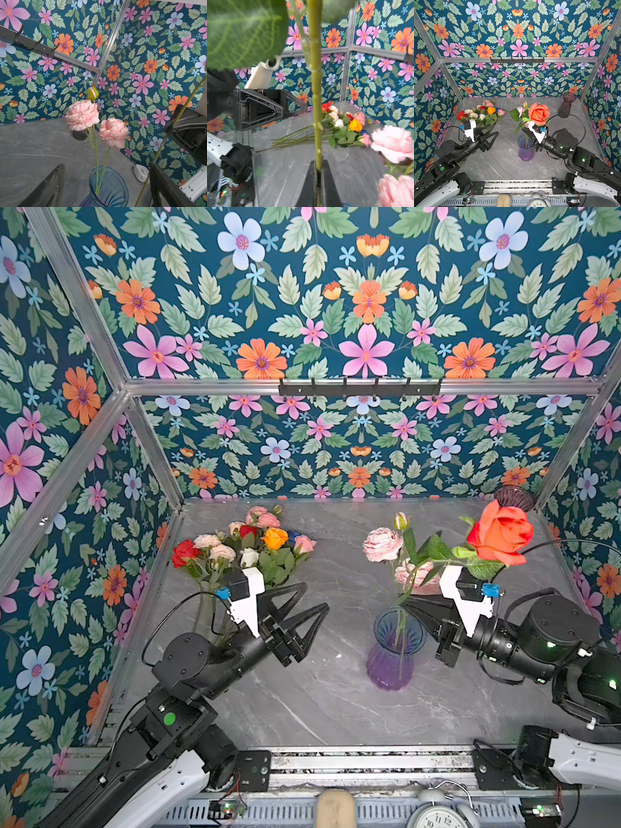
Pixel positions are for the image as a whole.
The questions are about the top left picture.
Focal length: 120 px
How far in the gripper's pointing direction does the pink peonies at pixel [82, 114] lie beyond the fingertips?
14.4 cm
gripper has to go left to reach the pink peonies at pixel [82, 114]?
Yes
